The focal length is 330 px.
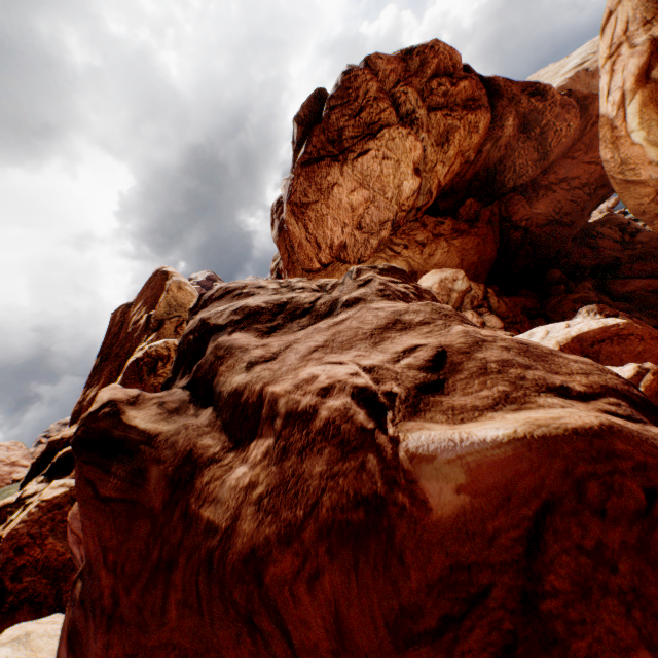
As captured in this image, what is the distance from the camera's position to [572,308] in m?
32.4

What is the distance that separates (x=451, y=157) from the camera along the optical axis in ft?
94.5

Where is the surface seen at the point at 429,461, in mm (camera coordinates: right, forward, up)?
(1458, 4785, -1922)

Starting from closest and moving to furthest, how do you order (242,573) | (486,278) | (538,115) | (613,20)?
(242,573)
(613,20)
(538,115)
(486,278)

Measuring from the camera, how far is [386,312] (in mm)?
9383

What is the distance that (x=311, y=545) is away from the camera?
195 inches

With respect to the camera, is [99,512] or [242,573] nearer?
[242,573]

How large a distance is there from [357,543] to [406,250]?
1236 inches

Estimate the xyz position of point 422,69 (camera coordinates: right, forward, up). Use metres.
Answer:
(7.57, 26.75, 21.11)

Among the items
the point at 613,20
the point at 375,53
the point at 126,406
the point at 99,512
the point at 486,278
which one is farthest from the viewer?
the point at 486,278

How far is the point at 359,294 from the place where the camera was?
1217 cm

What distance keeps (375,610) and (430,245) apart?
1324 inches

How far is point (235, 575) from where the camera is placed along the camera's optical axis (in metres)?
5.41

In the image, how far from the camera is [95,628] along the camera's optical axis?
743 centimetres

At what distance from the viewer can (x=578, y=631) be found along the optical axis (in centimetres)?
382

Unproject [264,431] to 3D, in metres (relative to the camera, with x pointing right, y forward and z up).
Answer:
(-1.32, 6.75, -2.10)

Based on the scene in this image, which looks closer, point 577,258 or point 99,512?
point 99,512

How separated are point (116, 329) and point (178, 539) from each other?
26.4 m

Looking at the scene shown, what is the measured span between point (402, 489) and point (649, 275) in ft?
162

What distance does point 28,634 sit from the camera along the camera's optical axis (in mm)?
10633

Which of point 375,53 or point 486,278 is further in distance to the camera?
point 486,278

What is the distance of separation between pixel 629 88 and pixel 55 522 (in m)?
33.7

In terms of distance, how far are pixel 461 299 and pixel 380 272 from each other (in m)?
14.4
